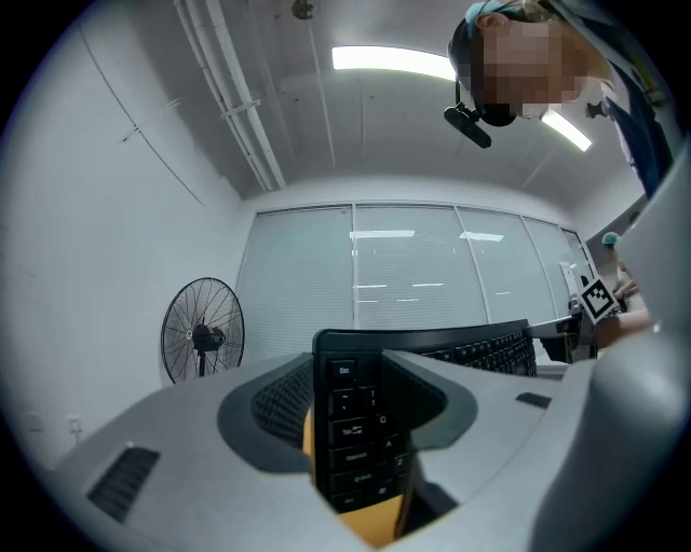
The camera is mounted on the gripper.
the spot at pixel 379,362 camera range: 0.3 feet
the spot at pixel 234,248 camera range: 4.6 feet
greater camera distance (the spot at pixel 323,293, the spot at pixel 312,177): The spot at pixel 312,177
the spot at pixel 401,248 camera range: 4.4 feet
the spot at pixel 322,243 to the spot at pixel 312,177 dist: 3.1 feet
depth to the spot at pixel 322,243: 4.6 feet
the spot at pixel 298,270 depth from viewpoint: 4.3 feet
